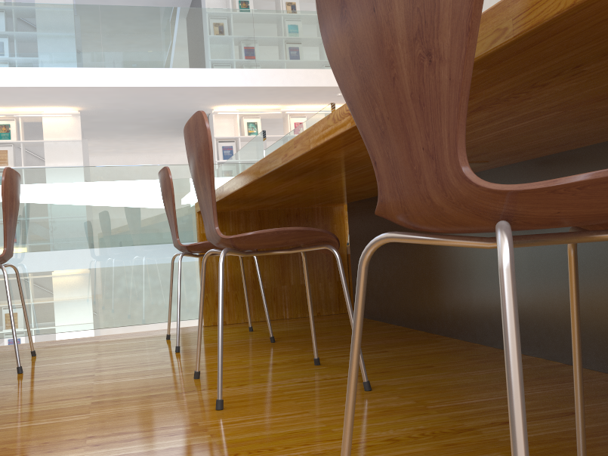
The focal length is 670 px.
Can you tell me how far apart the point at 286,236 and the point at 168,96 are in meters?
7.11

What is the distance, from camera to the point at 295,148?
4.99 ft

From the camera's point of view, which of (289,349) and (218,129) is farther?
(218,129)

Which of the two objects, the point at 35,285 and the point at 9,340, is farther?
the point at 9,340

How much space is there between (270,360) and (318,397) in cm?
58

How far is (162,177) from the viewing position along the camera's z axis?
2.56 metres

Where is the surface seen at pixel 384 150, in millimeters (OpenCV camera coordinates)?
(84, -82, 711)

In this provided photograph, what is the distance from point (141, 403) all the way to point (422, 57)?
4.19 feet

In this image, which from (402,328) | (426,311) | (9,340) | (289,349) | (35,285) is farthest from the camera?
(9,340)

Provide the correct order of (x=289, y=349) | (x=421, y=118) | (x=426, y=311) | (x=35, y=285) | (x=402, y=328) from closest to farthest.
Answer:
(x=421, y=118)
(x=289, y=349)
(x=426, y=311)
(x=402, y=328)
(x=35, y=285)

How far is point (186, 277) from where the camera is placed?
129 inches

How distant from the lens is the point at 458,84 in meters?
0.56

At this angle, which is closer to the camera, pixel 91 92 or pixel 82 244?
pixel 82 244

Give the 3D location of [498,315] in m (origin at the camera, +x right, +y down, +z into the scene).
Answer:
(0.60, 0.27, 2.08)

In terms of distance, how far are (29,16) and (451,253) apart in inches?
268

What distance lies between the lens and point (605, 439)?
1.13m

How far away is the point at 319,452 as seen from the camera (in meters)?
1.15

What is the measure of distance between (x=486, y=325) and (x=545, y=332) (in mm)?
304

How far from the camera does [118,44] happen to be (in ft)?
25.6

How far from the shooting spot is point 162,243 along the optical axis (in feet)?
10.6

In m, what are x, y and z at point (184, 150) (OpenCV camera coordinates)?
(-2.27, -1.47, 12.72)

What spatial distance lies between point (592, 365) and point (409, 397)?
51cm

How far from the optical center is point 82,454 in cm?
122
